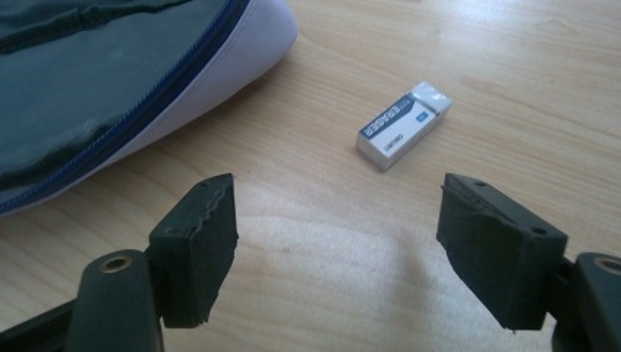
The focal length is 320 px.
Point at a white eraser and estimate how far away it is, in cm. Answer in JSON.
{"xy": [402, 125], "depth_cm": 13.3}
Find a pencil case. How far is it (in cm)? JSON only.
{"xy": [119, 68], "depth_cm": 15.7}
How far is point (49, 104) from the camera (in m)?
0.148
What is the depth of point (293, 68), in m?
0.165
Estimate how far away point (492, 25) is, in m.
0.175
